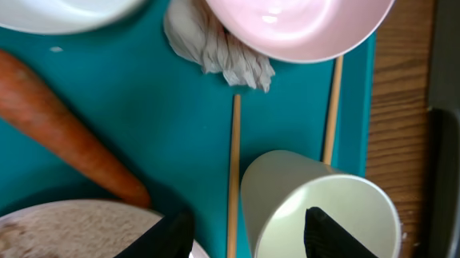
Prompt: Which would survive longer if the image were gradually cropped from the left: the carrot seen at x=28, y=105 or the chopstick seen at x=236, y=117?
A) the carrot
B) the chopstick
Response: B)

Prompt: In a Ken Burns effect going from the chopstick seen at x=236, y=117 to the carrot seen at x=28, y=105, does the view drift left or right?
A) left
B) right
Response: A)

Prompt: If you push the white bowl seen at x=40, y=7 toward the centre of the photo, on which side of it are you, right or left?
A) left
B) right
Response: A)

